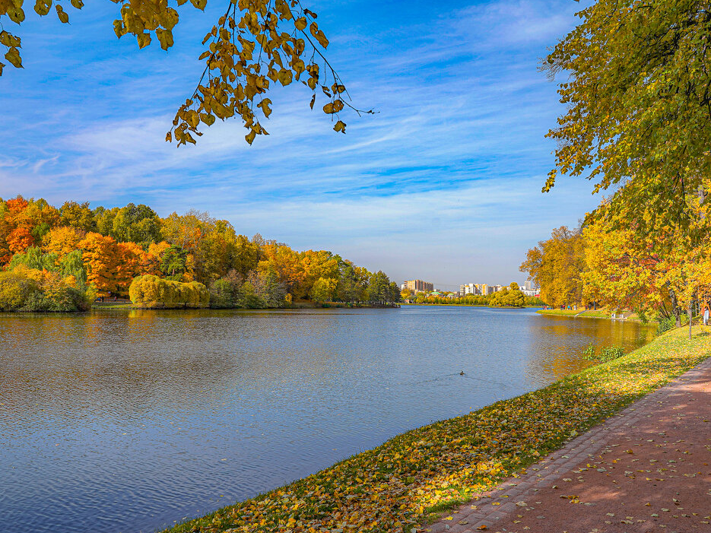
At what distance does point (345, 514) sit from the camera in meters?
5.23

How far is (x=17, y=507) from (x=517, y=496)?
6.84 meters

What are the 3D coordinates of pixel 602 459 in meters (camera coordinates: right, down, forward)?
(3.19, 2.49, 6.10)

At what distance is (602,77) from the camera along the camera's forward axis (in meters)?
8.68

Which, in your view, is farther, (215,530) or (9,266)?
(9,266)

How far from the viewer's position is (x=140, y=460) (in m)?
8.72

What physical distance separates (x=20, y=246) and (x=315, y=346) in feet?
194

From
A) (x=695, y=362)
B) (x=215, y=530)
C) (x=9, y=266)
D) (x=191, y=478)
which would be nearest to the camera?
(x=215, y=530)

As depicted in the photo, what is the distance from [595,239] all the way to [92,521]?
88.1ft

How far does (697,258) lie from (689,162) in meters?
6.25

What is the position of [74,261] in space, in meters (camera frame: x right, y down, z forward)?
(-28.49, -0.40, 50.97)

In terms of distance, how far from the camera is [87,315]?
44.9 meters

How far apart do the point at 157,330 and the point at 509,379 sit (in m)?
24.3

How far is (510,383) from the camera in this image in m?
15.1

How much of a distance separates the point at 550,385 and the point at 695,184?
7.20m

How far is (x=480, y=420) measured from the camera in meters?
9.20

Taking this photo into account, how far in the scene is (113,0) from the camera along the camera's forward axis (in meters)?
2.54

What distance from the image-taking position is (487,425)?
28.5 ft

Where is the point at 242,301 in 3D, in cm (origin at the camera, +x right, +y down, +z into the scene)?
(-1670, 530, 7368)

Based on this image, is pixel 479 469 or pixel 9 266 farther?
pixel 9 266

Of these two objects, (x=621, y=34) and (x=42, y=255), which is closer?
(x=621, y=34)

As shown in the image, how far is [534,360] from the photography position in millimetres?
20383

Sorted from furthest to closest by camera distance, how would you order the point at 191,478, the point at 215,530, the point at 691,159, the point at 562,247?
the point at 562,247, the point at 191,478, the point at 691,159, the point at 215,530
